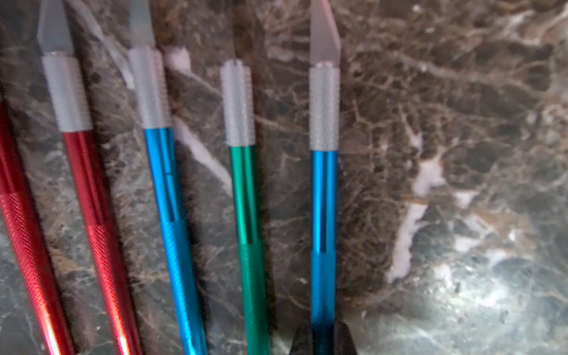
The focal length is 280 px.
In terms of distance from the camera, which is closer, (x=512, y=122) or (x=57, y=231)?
(x=512, y=122)

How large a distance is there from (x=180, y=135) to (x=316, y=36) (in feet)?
0.163

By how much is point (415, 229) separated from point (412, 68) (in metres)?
0.043

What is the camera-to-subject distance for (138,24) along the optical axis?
3.36 inches

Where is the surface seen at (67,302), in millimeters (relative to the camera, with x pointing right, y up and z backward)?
(-83, -45, -121)

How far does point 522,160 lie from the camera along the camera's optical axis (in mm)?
69

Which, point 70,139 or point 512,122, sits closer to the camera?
point 512,122

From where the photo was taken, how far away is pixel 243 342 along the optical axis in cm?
10.6

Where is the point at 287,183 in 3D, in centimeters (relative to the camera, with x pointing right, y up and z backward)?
(0.2, -0.2, -8.8)

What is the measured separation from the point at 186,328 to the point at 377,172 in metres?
0.081

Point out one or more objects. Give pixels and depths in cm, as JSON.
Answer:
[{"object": "blue carving knife", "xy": [322, 206], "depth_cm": 7.8}]

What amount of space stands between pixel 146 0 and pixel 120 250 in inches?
3.03

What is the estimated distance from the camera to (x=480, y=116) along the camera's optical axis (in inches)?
2.73

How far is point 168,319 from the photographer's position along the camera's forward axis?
0.365 feet

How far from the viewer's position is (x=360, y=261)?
87mm

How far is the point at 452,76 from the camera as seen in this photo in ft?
0.227

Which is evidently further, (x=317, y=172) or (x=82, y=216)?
(x=82, y=216)

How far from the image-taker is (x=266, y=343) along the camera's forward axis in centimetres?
9.8
